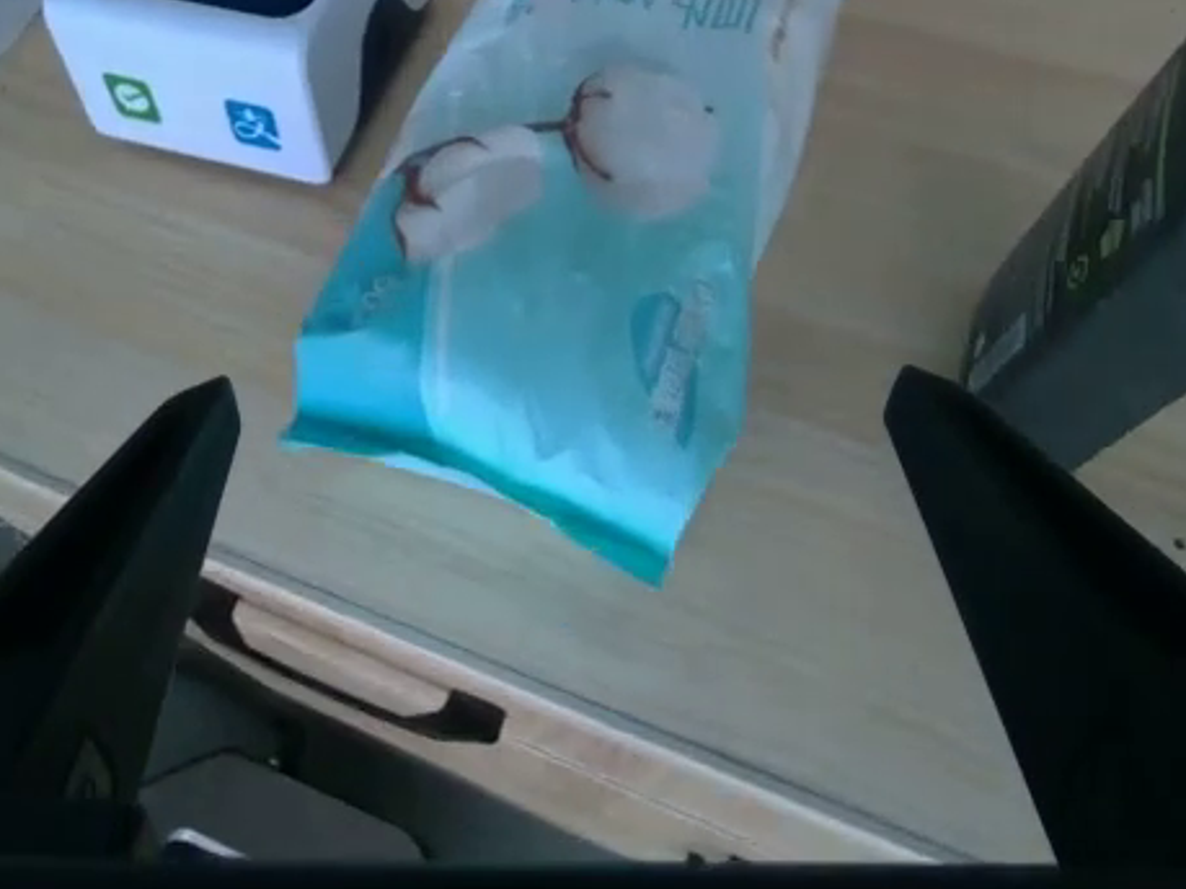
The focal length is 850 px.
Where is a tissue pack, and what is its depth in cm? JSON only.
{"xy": [561, 257], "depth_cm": 19.7}
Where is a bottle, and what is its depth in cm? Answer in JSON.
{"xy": [1156, 257], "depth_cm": 16.9}
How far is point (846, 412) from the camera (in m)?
0.271
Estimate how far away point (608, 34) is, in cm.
23.1
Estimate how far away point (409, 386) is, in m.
0.195
